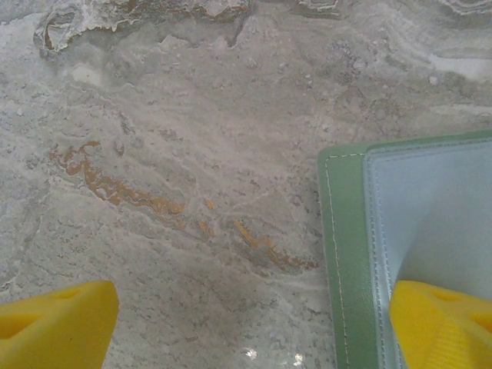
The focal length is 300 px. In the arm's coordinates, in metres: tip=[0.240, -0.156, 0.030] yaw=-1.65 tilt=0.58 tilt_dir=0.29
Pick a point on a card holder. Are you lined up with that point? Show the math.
Card holder: at (345, 254)
Spot straight below the gripper: (264, 285)
Gap right in the image ≈ 0.029 m
Gap up in the image ≈ 0.012 m
Image right, in the arm's axes = (cos(yaw), sin(yaw)) = (cos(-1.65), sin(-1.65)) = (-0.079, -0.997)
Image up, in the arm's axes = (-sin(yaw), cos(yaw)) = (0.997, -0.079)
Move = gap right · image right + gap up · image up = 0.029 · (-0.079, -0.997) + 0.012 · (0.997, -0.079) = (0.010, -0.030) m
Goal = tip + move = (0.240, -0.156) + (0.010, -0.030) = (0.250, -0.186) m
Length of the move = √(0.010² + (-0.030)²) = 0.032 m
Lined up (within 0.02 m)? 0.032 ≥ 0.02, so no
